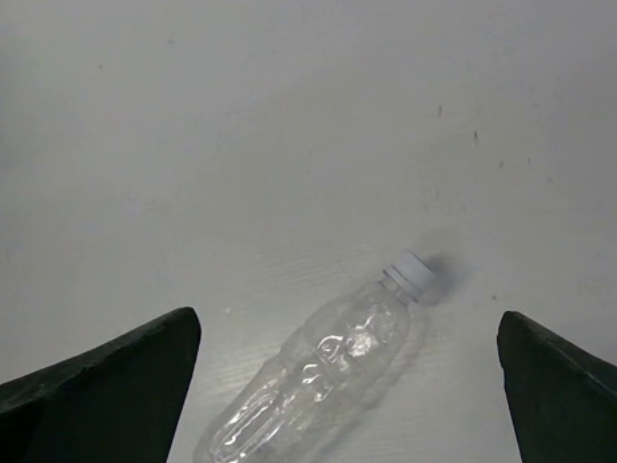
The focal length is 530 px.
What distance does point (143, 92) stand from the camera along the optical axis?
0.514m

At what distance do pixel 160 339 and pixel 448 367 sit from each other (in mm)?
269

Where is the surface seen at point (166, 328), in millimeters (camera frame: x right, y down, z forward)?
(-35, 24, 133)

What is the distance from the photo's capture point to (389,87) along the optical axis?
16.39 inches

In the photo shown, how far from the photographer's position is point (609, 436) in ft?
0.243

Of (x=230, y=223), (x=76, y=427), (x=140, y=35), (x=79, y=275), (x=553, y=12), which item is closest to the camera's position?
(x=76, y=427)

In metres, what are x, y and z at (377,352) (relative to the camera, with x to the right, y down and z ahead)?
(0.047, 0.084, 0.354)

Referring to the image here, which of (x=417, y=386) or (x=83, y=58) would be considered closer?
(x=417, y=386)

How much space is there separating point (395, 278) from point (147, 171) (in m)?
0.268

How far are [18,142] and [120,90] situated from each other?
129 mm

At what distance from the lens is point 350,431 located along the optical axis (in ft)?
1.216

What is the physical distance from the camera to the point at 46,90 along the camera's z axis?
0.565m

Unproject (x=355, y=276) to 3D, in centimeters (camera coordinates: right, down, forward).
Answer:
(3.6, 3.4, 39.4)

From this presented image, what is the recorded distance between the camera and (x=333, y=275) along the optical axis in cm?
40.1

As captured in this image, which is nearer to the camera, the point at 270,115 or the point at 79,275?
the point at 270,115

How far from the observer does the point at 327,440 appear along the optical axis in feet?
1.233

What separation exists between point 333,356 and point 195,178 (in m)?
0.207

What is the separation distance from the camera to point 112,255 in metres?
0.487

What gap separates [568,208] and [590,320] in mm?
78

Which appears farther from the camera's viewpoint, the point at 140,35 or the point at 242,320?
the point at 140,35

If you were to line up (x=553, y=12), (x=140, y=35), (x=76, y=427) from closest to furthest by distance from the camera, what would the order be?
1. (x=76, y=427)
2. (x=553, y=12)
3. (x=140, y=35)

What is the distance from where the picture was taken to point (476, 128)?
1.252 ft

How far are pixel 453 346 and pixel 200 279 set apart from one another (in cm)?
21.4
